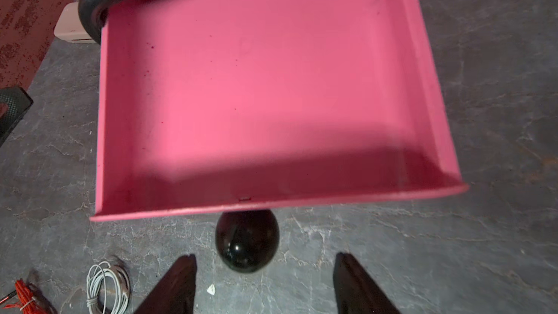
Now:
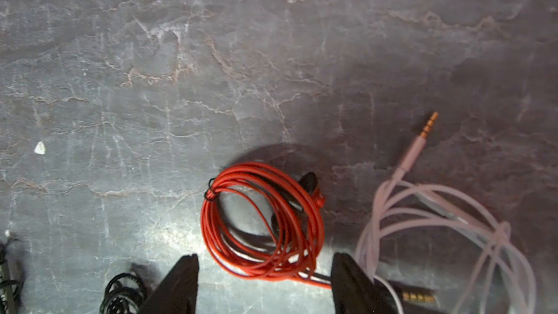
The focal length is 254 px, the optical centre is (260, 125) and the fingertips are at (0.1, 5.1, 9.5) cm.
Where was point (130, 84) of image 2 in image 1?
[285, 261]
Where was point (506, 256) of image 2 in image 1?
out of view
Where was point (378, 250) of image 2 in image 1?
out of view
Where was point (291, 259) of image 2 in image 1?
out of view
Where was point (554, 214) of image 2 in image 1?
out of view
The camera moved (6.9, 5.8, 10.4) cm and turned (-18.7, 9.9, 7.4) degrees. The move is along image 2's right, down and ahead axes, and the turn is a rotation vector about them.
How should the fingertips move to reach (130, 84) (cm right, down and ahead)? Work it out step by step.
In image 1: (285, 261)
Lens distortion: small
Corrected for the turn = (285, 261) rotated by (18.7, -9.9, -7.4) degrees = (251, 166)
Disparity in x = 251 - 130 = 121 px
Pixels from centre = 251 - 260 = -9 px
Depth = (focal length * move right - pixels from centre * move ahead) / disparity = (254 * 6.9 - (-9) * 10.4) / 121 = (1752.6 - (-93.6)) / 121 = 1846.2 / 121 = 15.3 cm
Right of the camera ≈ -7.9 cm
Down from the camera ≈ -2.3 cm
Offset = (right, down, depth) - fingertips = (-7.9, -2.3, 15.3) - (0.1, 5.1, 9.5) = (-8.0, -7.4, 5.8) cm
If I closed now, would that point be between the fingertips? no
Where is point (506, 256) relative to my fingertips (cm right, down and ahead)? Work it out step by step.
In image 1: out of view, so can't triangulate
Depth ≈ 11.4 cm
Right of the camera ≈ 11.1 cm
Down from the camera ≈ 5.5 cm
Offset = (right, down, depth) - fingertips = (11.1, 5.5, 11.4) - (0.1, 5.1, 9.5) = (11.0, 0.4, 1.9) cm
If I closed now, would that point be between the fingertips? no
